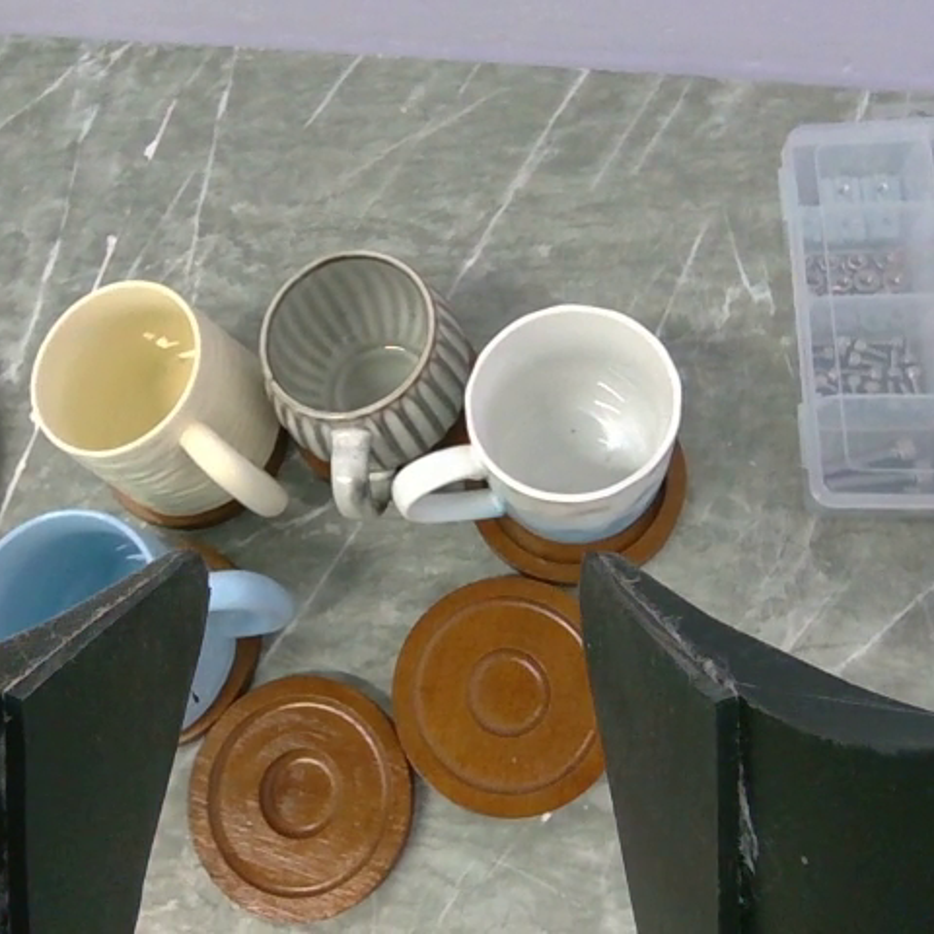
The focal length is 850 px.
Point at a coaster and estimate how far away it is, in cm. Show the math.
Pixel: (491, 691)
Opposite edges: (473, 583), (513, 816)
Span in the image = √((513 − 473)² + (816 − 583)²) = 236 px
Real span ≈ 10.7 cm
Depth = focal length × real span / span in the image = 850 × 10.7 / 236 = 38.5 cm
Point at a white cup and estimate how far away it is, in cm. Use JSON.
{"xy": [576, 388], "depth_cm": 40.9}
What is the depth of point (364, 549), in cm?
44.3
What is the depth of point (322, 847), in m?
0.39
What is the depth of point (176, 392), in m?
0.47
